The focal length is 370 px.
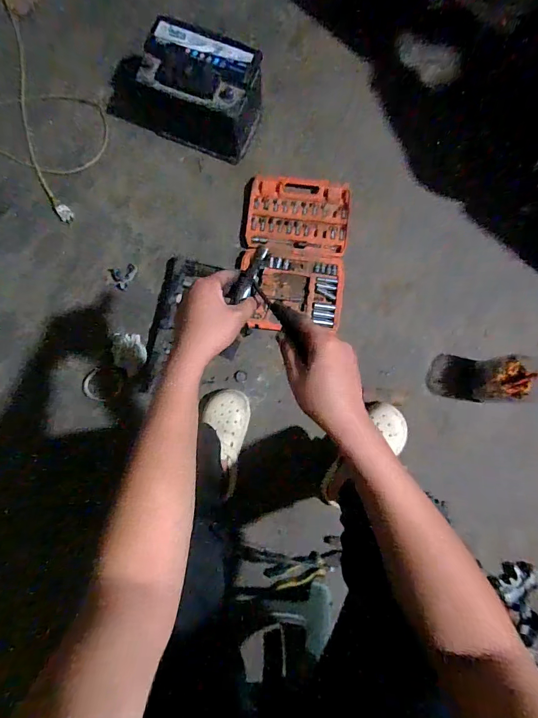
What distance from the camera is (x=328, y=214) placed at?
938mm

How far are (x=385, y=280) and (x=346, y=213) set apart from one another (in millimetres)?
194

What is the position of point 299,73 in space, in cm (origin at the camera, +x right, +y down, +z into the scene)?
(8.3, -77.9, 101.7)

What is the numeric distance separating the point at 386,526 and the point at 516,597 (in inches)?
30.07

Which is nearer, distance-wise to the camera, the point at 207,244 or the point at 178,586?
the point at 178,586

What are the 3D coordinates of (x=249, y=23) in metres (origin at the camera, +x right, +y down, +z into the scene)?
(-0.053, -0.903, 1.004)

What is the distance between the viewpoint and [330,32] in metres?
1.013

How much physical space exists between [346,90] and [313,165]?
24.8cm

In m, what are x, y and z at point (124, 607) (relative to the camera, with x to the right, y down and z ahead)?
(-0.115, 0.197, 0.294)

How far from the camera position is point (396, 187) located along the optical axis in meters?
0.937

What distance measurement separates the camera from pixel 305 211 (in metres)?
0.944

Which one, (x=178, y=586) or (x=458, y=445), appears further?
(x=458, y=445)

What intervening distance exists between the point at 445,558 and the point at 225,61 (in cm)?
96.7

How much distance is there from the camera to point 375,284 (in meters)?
0.947

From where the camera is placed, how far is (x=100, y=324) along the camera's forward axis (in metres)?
0.933

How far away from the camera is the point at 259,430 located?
0.919 m

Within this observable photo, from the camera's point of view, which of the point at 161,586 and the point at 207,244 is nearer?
the point at 161,586

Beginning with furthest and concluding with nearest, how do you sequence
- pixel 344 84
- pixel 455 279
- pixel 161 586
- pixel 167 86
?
pixel 344 84 > pixel 455 279 > pixel 167 86 > pixel 161 586

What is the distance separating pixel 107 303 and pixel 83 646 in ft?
2.630

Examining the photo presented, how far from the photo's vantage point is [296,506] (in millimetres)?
900

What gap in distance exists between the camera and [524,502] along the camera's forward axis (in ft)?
2.956

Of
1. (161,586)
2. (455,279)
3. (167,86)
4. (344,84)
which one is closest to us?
(161,586)

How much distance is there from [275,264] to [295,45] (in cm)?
62.7
